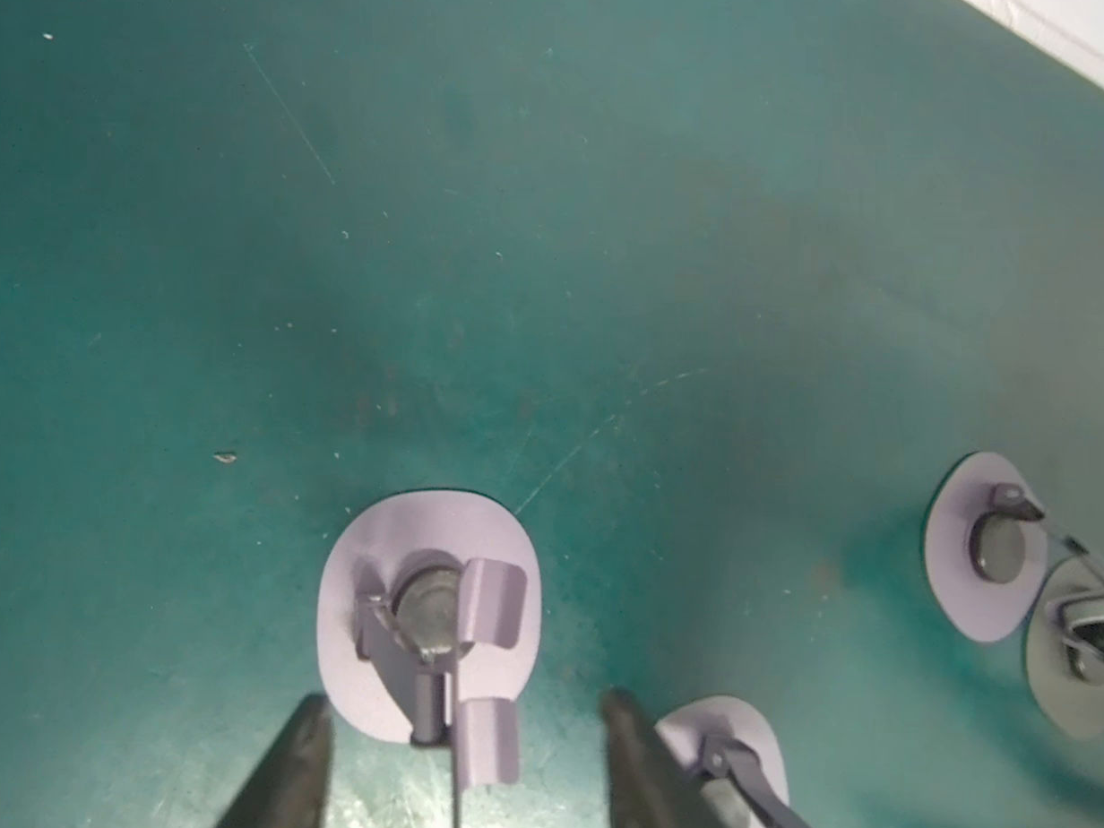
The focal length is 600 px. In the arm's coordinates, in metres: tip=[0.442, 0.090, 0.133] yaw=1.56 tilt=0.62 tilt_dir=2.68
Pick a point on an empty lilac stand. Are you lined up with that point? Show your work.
Empty lilac stand: at (427, 608)
Where the gripper would land, going straight down: (354, 574)
Error right in the picture ≈ 0.025 m
Error up in the picture ≈ -0.011 m
Picture right, in the arm's axes = (cos(yaw), sin(yaw)) = (cos(1.56), sin(1.56)) = (0.011, 1.000)
Picture up, in the arm's axes = (-sin(yaw), cos(yaw)) = (-1.000, 0.011)
Move = error right · picture right + error up · picture up = 0.025 · (0.011, 1.000) + (-0.011) · (-1.000, 0.011) = (0.011, 0.025) m
New position = tip + move = (0.442, 0.090) + (0.011, 0.025) = (0.453, 0.115) m
Length of the move = √(0.011² + 0.025²) = 0.027 m
Lined up (within 0.02 m)? 0.027 ≥ 0.02, so no
